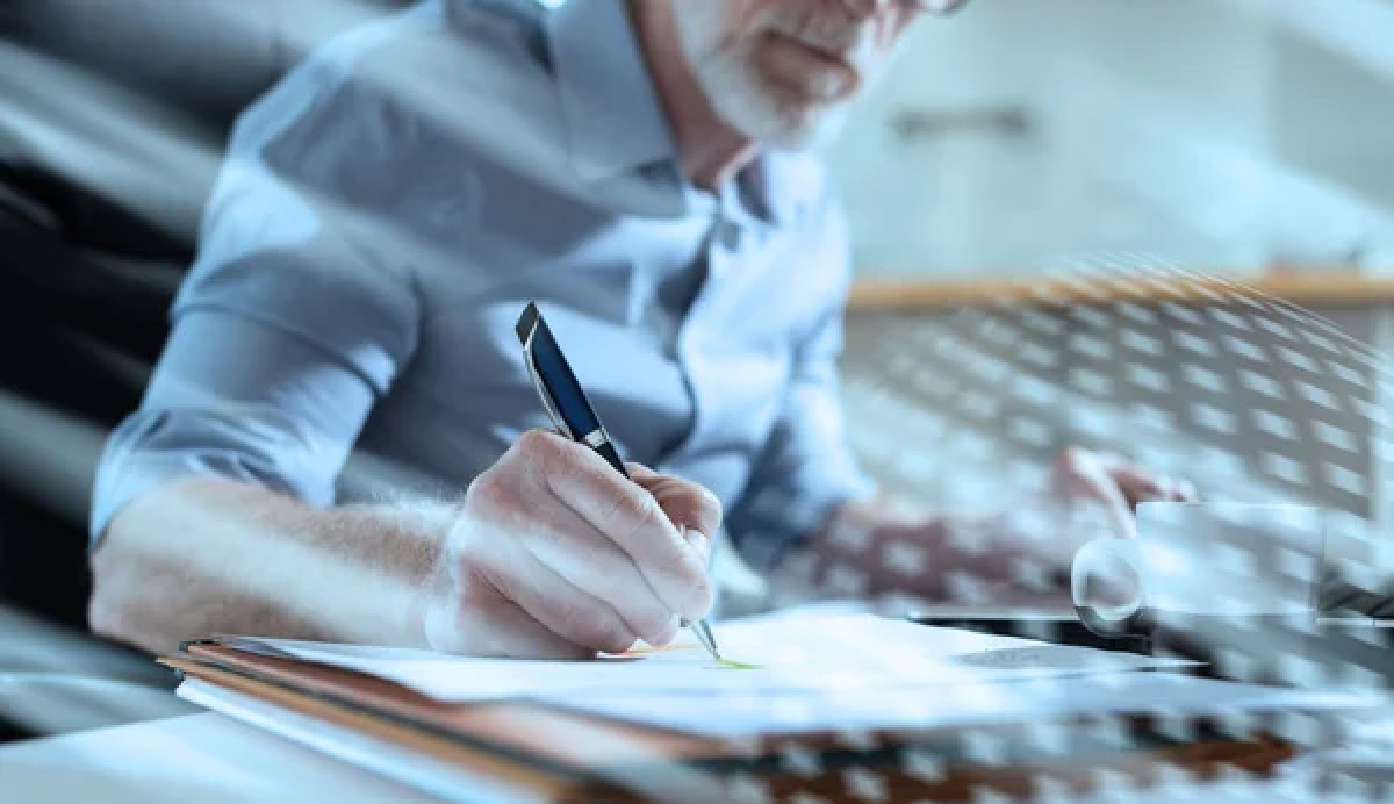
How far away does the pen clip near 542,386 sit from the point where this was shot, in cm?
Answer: 79.3 cm
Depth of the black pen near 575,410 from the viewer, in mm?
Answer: 802 mm
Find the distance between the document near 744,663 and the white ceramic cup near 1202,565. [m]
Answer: 0.173 m
